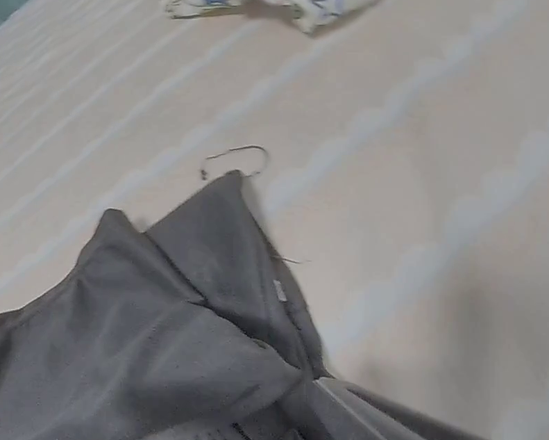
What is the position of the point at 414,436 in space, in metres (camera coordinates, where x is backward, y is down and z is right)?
(-0.072, 0.044, 0.032)

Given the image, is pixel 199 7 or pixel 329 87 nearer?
pixel 329 87

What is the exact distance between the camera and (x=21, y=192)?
0.936 ft

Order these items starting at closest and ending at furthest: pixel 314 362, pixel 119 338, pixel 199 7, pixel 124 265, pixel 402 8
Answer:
1. pixel 314 362
2. pixel 119 338
3. pixel 124 265
4. pixel 402 8
5. pixel 199 7

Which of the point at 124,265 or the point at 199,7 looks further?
the point at 199,7

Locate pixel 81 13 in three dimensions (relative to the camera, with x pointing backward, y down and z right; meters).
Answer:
(-0.502, -0.364, -0.306)

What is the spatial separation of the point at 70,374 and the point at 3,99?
0.51 metres

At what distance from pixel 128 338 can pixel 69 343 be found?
4.5cm

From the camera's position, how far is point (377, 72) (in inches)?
8.81

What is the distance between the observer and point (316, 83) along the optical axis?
235mm

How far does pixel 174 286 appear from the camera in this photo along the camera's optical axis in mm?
181

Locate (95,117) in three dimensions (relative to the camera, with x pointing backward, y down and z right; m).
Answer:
(-0.302, -0.099, -0.164)

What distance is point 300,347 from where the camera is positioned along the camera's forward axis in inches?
5.94

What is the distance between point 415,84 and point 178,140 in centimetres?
15.7

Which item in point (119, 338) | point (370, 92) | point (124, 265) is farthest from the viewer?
point (370, 92)

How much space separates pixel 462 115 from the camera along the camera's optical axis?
193mm

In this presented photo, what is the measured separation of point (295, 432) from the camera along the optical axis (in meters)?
0.13

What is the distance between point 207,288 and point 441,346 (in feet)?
0.35

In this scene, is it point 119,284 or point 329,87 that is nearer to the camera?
point 119,284

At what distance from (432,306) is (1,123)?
532mm

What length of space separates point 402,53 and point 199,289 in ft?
0.62

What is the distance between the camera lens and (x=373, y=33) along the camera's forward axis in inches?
9.52

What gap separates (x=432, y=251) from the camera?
165 mm
